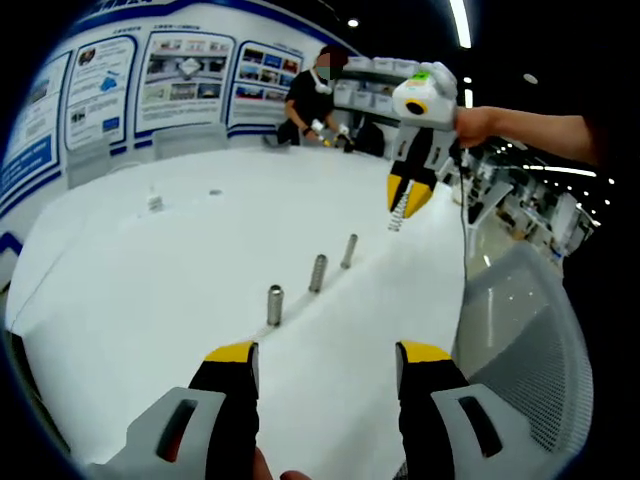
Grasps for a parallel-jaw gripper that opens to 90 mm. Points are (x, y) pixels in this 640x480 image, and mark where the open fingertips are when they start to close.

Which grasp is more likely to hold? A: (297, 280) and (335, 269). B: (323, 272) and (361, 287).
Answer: A

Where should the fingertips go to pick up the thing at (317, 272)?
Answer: [[297, 276], [337, 275]]

